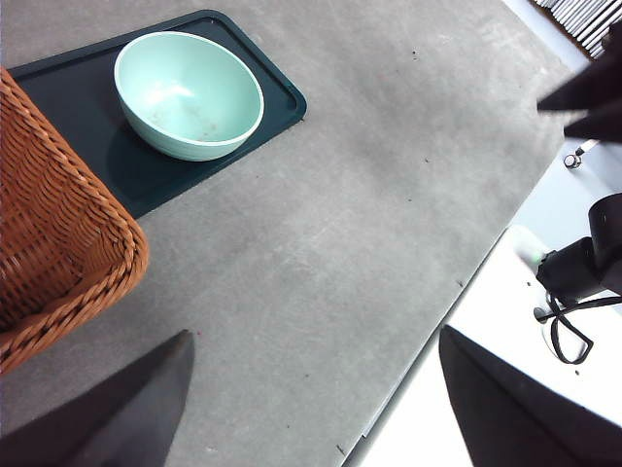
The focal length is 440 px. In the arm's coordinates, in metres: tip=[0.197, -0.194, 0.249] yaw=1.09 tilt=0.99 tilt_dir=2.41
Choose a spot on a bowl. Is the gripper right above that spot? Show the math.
Bowl: at (189, 94)
Where the gripper would land: (202, 452)
Error right in the image ≈ -0.060 m
Error up in the image ≈ 0.301 m
Image right, in the arm's axes = (cos(yaw), sin(yaw)) = (cos(1.09), sin(1.09)) = (0.462, 0.887)
Image up, in the arm's axes = (-sin(yaw), cos(yaw)) = (-0.887, 0.462)
Move = error right × image right + error up × image up = -0.060 × (0.462, 0.887) + 0.301 × (-0.887, 0.462) = (-0.295, 0.086) m
New position = tip + move = (0.197, -0.194) + (-0.295, 0.086) = (-0.098, -0.108) m
Distance to move = √((-0.295)² + 0.086²) = 0.307 m
Lined up (within 0.02 m)? 0.307 ≥ 0.02, so no
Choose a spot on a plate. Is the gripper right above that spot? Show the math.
Plate: at (67, 88)
Where the gripper would land: (202, 452)
Error right in the image ≈ -0.158 m
Error up in the image ≈ 0.274 m
Image right, in the arm's axes = (cos(yaw), sin(yaw)) = (cos(1.09), sin(1.09)) = (0.462, 0.887)
Image up, in the arm's axes = (-sin(yaw), cos(yaw)) = (-0.887, 0.462)
Move = error right × image right + error up × image up = -0.158 × (0.462, 0.887) + 0.274 × (-0.887, 0.462) = (-0.316, -0.014) m
New position = tip + move = (0.197, -0.194) + (-0.316, -0.014) = (-0.119, -0.208) m
Distance to move = √((-0.316)² + (-0.014)²) = 0.316 m
Lined up (within 0.02 m)? 0.316 ≥ 0.02, so no
